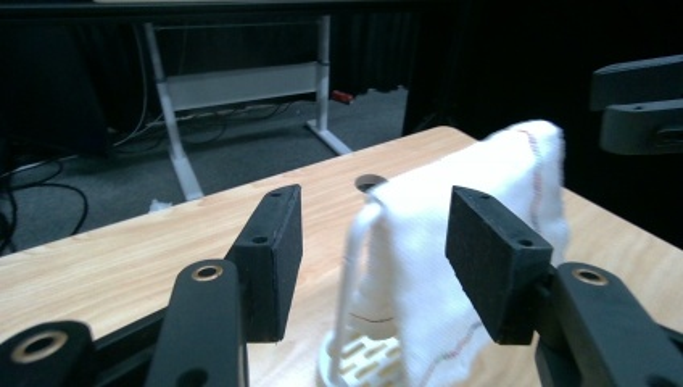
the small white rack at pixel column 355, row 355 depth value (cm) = 28.4
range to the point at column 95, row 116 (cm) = 127.0
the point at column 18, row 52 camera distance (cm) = 121.7
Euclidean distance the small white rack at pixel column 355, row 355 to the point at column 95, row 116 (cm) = 140.5
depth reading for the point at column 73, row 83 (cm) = 121.3
